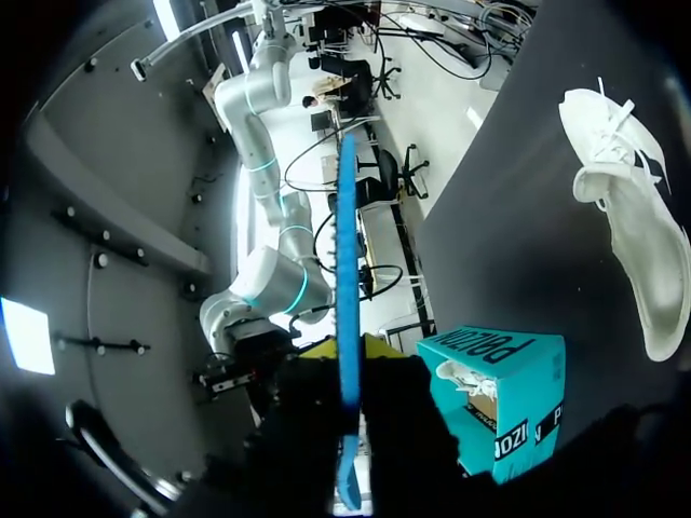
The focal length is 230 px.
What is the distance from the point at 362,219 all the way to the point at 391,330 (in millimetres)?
1487

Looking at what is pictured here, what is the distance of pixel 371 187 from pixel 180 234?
2.81 m

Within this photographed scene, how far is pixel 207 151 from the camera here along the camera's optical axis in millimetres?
3510

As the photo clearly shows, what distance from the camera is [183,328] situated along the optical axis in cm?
240.7

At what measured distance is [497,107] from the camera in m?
0.29

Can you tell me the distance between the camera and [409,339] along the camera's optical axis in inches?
115.77

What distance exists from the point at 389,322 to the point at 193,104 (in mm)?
5075

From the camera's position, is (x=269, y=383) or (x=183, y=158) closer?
(x=269, y=383)

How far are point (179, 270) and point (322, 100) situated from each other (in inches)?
128.36

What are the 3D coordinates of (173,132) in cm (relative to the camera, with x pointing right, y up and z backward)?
(-278.9, 190.7, -235.7)

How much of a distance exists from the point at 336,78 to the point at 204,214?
305.9 cm

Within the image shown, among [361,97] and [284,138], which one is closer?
[361,97]

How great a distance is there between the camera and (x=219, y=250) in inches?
125.91

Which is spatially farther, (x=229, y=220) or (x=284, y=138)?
(x=284, y=138)

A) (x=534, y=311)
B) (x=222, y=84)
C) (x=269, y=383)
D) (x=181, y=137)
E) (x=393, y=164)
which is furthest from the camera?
(x=181, y=137)

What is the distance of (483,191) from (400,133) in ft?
8.86

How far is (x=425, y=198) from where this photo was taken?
7.921ft

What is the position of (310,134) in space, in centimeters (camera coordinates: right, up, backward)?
(-75.0, 221.8, -377.5)

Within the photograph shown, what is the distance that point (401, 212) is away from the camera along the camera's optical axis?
3496 mm

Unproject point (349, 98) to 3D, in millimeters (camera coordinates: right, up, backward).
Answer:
(-24, 2438, -2983)

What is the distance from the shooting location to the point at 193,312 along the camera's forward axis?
108.40 inches

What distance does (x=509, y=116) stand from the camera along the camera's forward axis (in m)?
0.27

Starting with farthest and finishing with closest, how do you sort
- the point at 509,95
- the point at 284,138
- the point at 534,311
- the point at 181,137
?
the point at 284,138, the point at 181,137, the point at 534,311, the point at 509,95
